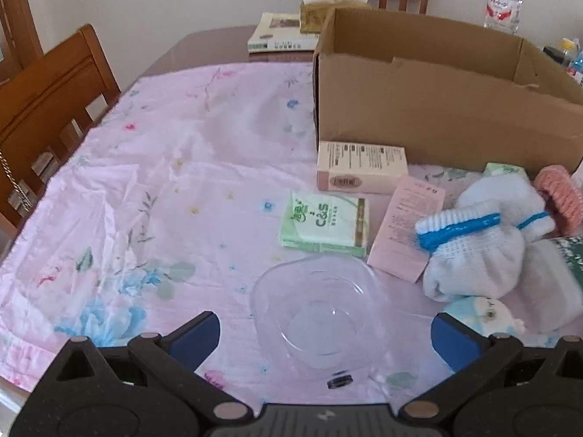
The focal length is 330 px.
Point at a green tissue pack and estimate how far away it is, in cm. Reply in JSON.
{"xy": [318, 223], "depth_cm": 23.5}
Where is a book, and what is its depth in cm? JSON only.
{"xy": [277, 32], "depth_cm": 52.0}
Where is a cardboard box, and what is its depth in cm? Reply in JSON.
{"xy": [464, 95], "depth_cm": 23.3}
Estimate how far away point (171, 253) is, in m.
0.237
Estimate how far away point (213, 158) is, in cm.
30.7
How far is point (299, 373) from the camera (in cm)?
18.7
